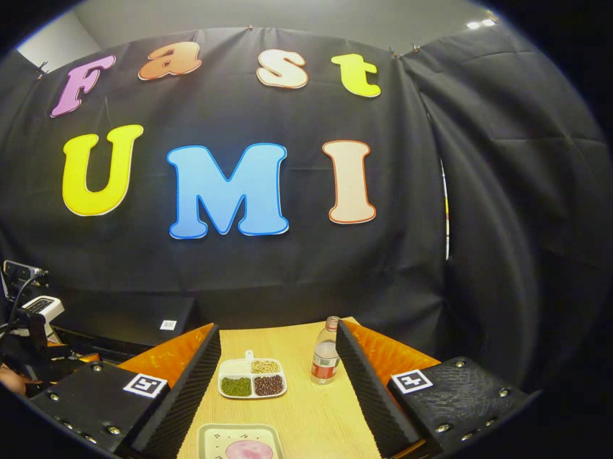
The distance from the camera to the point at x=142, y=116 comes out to forty-five centimetres.
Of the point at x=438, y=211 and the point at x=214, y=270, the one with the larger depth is the point at x=438, y=211.
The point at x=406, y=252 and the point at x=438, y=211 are nineteen centimetres apart.
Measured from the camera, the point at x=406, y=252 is seventy centimetres away.
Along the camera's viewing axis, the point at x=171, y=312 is forty-three centimetres out.
